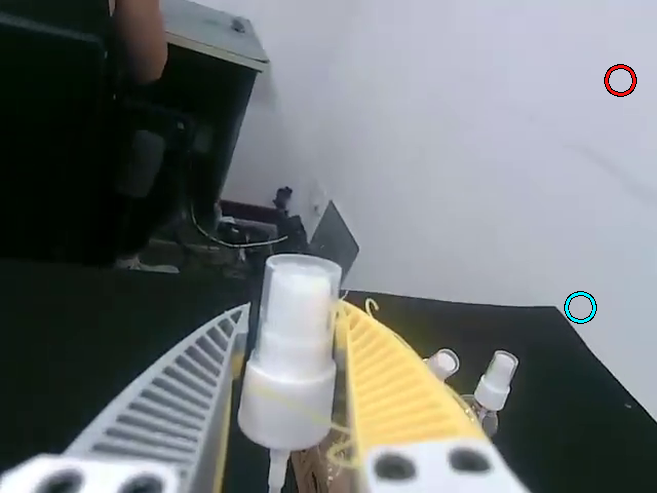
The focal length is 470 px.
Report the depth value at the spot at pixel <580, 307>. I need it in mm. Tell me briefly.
Somewhere near 737 millimeters.
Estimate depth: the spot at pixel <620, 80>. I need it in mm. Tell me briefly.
About 675 millimeters from the camera.
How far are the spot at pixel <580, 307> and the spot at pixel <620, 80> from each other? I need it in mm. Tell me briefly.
Looks like 343 millimeters.
